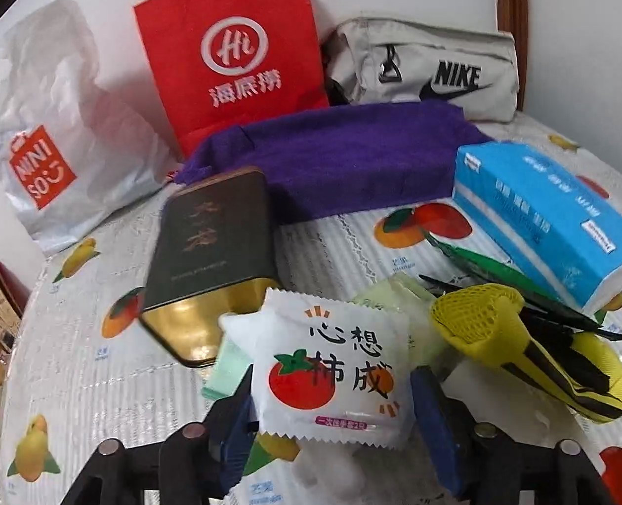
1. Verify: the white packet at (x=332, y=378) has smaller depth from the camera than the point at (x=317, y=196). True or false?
true
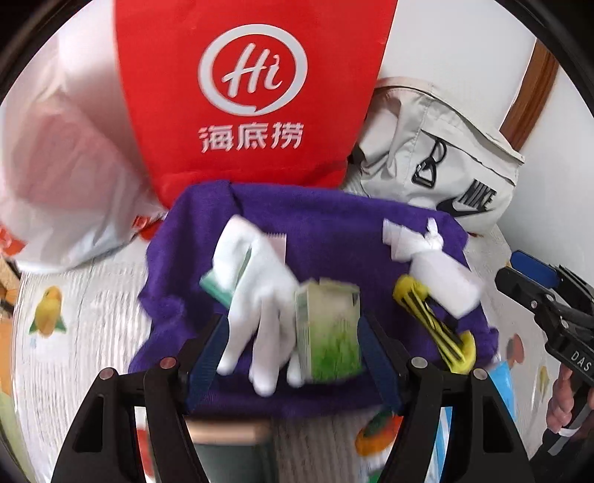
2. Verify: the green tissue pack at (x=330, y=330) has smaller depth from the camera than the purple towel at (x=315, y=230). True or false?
true
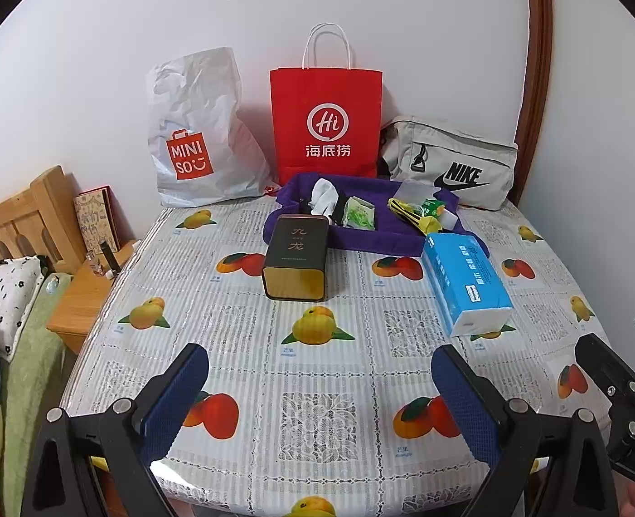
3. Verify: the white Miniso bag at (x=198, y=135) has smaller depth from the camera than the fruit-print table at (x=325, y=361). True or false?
false
